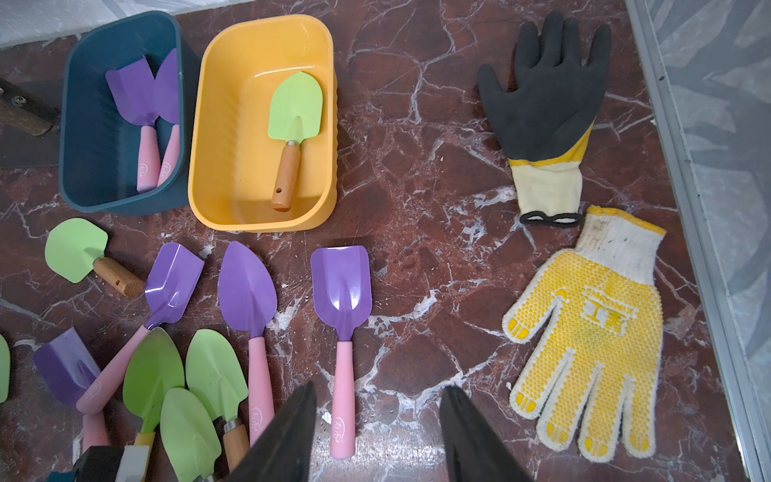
Query: To move the view from the yellow glove at (x=595, y=360) over to the green shovel at (x=156, y=372), should the camera pan left or right?
Result: left
Query: If a box is put right beside the yellow glove at (x=595, y=360) on its right-hand side in the picture, is it horizontally closer to the green shovel at (x=156, y=372) than the yellow glove at (x=595, y=360) is?
Result: no
